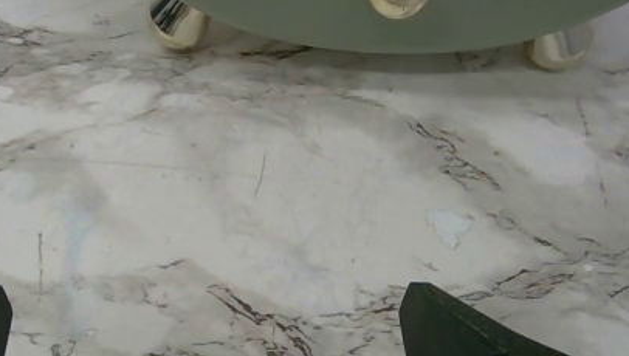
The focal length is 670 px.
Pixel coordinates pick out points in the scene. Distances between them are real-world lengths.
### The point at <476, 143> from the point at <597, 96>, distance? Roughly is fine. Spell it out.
two inches

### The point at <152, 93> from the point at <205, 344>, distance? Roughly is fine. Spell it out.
four inches

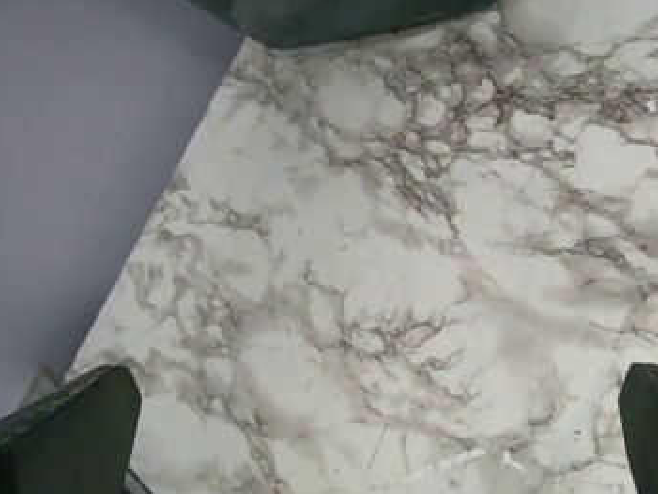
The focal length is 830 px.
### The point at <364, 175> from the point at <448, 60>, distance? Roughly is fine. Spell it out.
four inches

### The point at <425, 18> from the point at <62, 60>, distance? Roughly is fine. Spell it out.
fourteen inches

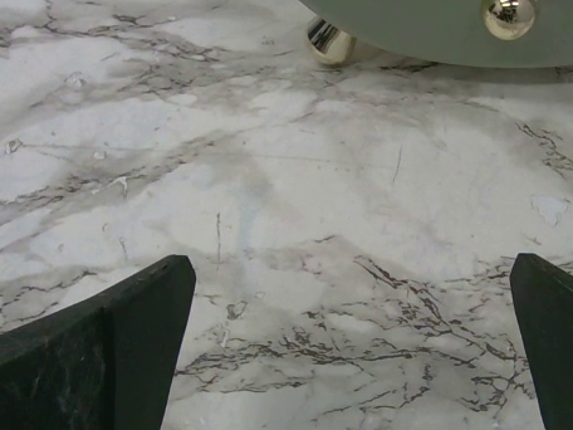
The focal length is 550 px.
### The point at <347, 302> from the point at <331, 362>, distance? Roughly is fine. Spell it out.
one inch

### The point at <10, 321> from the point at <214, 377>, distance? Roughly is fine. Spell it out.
three inches

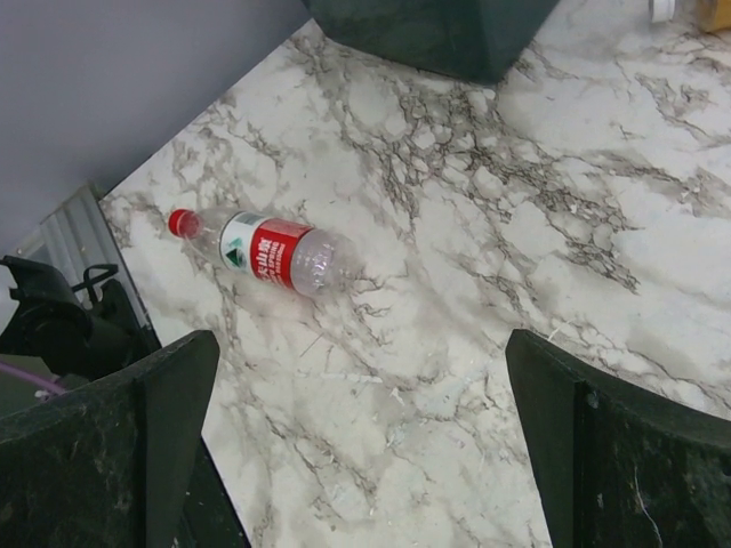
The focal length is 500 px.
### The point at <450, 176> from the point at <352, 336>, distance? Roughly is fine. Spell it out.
seven inches

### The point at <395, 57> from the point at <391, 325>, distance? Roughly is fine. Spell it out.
twelve inches

